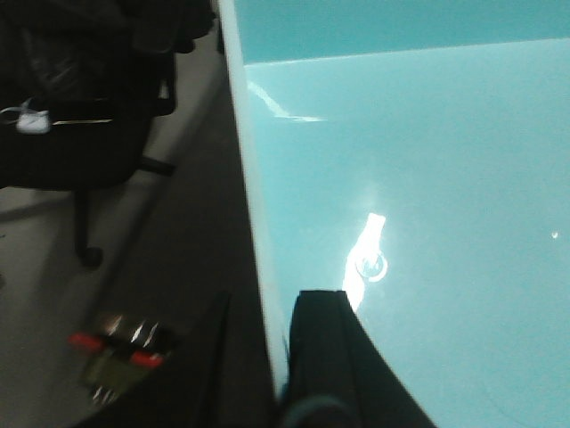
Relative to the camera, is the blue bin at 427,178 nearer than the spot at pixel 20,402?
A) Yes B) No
A) Yes
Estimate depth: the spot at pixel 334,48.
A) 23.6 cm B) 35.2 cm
A) 23.6 cm
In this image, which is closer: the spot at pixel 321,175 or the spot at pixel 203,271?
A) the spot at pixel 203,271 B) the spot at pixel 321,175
B) the spot at pixel 321,175
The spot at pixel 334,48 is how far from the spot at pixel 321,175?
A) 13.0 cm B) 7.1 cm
B) 7.1 cm
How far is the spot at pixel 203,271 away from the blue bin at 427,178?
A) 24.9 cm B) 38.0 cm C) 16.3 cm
B) 38.0 cm
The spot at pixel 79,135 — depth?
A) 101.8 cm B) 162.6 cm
A) 101.8 cm
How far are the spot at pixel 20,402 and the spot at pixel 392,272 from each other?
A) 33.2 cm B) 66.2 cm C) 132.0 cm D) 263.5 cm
C) 132.0 cm
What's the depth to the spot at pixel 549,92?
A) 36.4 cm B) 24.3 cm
B) 24.3 cm
